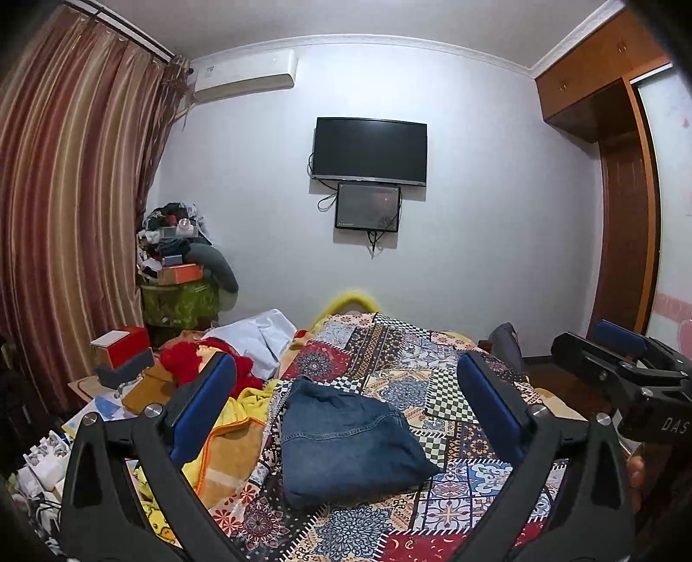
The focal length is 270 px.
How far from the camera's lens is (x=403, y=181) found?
1.609 m

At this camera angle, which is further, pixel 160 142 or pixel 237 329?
pixel 160 142

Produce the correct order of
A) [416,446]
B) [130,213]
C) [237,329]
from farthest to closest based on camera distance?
[130,213] > [237,329] > [416,446]

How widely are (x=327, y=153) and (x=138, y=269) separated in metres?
1.500

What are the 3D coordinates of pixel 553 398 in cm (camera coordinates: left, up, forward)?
(-59.4, -34.7, 53.4)

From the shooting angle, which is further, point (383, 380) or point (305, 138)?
point (305, 138)

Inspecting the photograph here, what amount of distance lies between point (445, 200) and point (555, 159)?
1139mm

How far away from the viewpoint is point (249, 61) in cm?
142.3

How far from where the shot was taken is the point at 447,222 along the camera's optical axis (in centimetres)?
168.9

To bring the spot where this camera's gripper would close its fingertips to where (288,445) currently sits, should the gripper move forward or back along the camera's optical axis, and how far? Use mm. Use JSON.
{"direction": "forward", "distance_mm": 271}

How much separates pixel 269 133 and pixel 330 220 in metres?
0.811

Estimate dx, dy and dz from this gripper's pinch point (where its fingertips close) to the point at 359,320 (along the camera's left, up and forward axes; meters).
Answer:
(-0.048, -0.137, 0.933)

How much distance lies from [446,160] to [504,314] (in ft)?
3.973

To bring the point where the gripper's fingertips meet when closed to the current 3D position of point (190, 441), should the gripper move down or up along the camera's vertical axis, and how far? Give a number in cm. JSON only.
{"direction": "down", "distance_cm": 2.2}

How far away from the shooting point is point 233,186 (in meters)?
1.751

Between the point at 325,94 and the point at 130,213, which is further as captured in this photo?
the point at 325,94

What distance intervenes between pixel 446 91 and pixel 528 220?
1144 mm

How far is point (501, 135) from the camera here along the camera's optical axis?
153.2 centimetres

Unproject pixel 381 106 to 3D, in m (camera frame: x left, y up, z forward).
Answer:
(-0.241, 1.198, 1.578)

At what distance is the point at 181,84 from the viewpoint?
4.845ft

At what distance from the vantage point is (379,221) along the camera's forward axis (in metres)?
1.657

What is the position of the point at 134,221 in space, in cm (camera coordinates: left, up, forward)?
(150.2, 39.5, 140.3)

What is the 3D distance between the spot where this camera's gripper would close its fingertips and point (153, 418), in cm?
9.5

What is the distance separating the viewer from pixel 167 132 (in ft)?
5.246

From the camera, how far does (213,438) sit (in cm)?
37.6

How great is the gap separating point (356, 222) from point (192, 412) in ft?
5.412

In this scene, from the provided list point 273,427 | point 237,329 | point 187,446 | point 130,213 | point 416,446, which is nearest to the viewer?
point 187,446
